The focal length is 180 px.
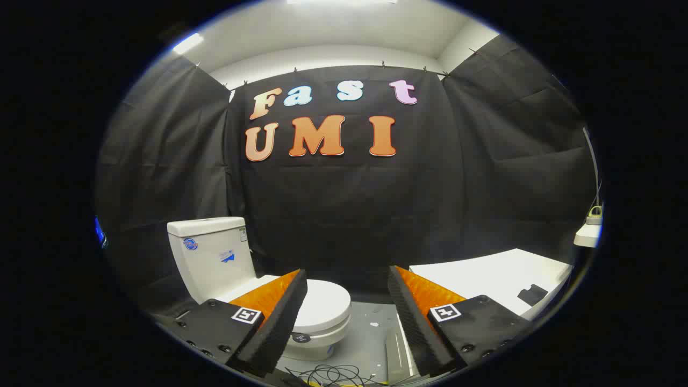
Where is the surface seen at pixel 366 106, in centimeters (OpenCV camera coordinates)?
(13.0, -79.4, 111.8)

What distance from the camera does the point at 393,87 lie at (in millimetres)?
1092

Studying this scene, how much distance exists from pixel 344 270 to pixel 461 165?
1168 mm

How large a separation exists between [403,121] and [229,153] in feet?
4.818

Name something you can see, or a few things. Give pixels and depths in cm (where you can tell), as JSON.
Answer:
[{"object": "toilet", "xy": [255, 282]}, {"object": "white table", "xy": [494, 274]}, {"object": "tank", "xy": [209, 252], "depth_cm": 46.9}]

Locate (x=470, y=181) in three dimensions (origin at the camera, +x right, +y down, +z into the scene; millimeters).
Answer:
(809, -146, 976)

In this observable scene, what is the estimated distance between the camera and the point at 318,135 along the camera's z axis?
3.825 ft

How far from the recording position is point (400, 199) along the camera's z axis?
1090 mm

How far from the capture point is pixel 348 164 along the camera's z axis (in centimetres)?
114.1

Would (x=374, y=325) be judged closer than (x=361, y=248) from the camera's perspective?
Yes

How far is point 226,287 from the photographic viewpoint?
50.2cm

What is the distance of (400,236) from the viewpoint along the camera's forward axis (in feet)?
3.567

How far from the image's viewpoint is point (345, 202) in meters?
1.142

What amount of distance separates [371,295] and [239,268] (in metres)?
0.930

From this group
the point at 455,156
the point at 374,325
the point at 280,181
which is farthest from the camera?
the point at 280,181

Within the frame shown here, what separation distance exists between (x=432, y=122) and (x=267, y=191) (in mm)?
1359

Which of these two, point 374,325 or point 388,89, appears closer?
point 374,325

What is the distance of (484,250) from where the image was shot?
0.918 metres
